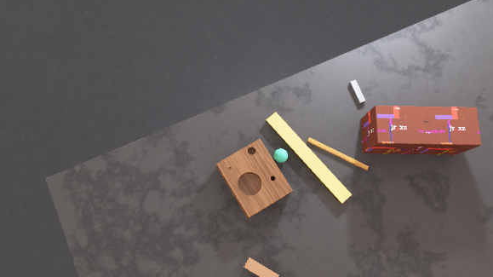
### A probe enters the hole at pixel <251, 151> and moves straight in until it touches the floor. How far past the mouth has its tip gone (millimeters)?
16 mm

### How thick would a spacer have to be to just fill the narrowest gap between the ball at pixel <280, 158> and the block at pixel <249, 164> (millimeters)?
8 mm

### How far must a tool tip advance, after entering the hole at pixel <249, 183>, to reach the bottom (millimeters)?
16 mm

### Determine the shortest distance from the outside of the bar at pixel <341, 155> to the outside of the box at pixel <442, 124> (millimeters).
20 mm

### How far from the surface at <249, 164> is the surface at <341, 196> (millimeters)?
188 mm

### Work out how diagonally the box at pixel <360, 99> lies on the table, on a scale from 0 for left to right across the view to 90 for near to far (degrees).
69 degrees

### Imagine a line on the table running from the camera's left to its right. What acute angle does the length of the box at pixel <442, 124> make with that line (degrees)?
0 degrees

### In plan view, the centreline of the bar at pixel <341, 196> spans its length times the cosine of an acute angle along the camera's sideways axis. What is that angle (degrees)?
49 degrees

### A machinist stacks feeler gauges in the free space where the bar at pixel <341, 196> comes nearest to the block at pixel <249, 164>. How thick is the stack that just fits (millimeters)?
40 mm

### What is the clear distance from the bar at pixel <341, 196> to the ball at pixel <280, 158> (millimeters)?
13 mm

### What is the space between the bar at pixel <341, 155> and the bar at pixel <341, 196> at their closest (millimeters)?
11 mm

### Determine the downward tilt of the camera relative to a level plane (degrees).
75 degrees

